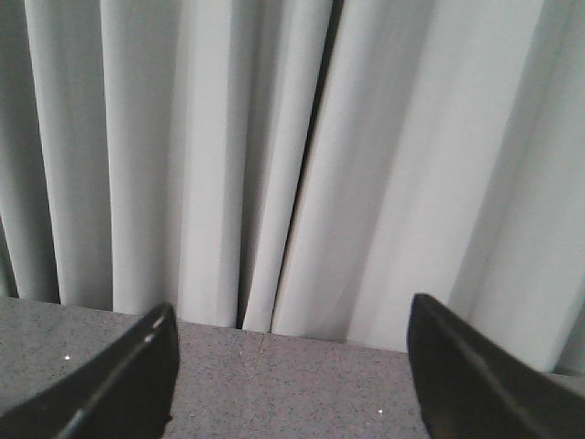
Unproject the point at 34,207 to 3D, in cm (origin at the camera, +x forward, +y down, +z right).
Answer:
(65.1, -0.3, -36.6)

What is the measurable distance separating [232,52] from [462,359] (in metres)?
0.474

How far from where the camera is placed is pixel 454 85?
0.526 m

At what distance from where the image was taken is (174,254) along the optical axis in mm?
670

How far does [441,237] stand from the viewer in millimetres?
590

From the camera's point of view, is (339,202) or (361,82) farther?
(339,202)

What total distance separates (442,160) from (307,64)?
0.671ft

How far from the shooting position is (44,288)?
706mm

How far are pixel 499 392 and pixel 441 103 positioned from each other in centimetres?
51.6

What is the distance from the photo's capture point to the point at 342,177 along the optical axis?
1.865 ft

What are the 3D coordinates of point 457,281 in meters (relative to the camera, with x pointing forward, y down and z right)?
(0.601, 0.096, 0.223)

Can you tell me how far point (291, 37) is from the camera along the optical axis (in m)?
0.503

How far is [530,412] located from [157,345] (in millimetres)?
70

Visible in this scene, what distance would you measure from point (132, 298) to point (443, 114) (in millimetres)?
502

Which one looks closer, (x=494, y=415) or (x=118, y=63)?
(x=494, y=415)

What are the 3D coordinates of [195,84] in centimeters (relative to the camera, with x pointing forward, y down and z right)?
(54.1, -14.9, -11.3)

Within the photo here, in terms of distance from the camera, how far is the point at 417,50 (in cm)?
53.1

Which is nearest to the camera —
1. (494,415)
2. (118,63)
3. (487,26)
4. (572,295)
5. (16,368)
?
(494,415)

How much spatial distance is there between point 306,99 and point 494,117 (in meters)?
0.213

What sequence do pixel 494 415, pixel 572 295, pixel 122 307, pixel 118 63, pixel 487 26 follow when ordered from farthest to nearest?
1. pixel 122 307
2. pixel 572 295
3. pixel 118 63
4. pixel 487 26
5. pixel 494 415

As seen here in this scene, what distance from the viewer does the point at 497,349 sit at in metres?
0.086

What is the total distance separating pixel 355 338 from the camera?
2.348ft

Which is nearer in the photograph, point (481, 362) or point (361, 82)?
point (481, 362)
